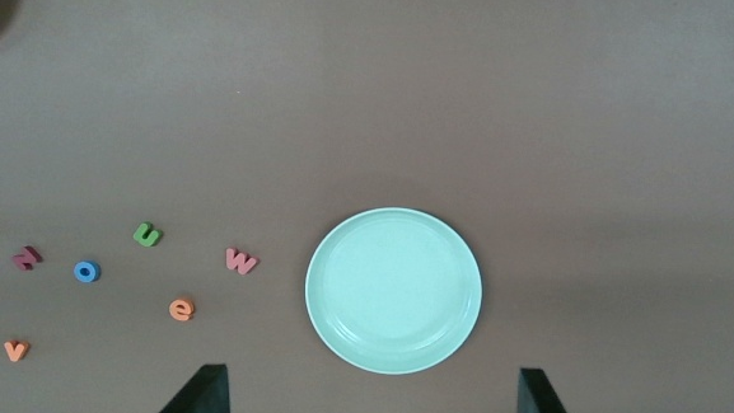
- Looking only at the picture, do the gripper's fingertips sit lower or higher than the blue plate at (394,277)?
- Lower.
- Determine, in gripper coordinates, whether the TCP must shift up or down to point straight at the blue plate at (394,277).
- Down.
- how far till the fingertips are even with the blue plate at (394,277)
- 40.2 centimeters.
